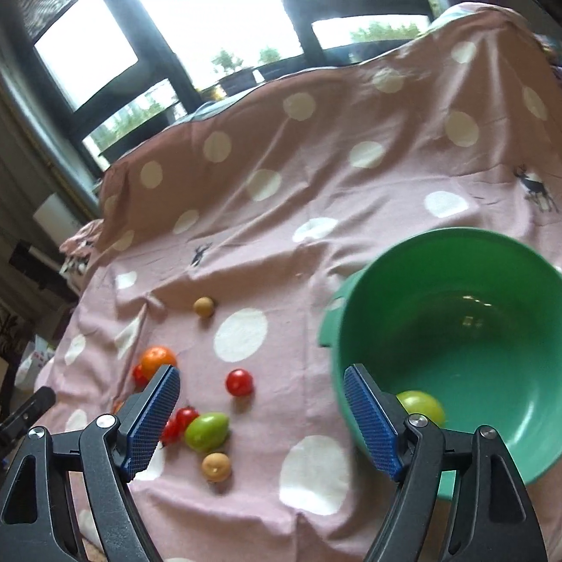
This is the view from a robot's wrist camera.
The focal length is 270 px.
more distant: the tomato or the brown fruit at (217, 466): The tomato.
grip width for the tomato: 27 millimetres.
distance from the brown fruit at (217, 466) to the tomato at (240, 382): 84 millimetres.
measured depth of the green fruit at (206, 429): 215 millimetres.
